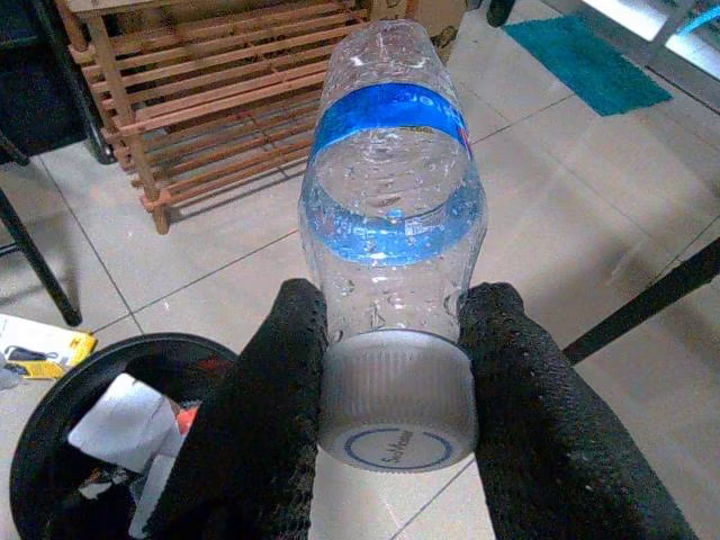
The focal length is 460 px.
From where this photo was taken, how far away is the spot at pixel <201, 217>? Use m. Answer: ~0.914 metres
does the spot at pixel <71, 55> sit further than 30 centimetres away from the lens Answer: Yes
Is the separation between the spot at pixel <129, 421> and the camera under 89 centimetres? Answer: Yes
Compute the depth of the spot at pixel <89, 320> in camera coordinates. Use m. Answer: ~0.776 metres
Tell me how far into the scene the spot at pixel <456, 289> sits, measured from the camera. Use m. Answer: ~0.096 metres
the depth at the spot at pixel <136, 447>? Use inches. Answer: ~22.4 inches
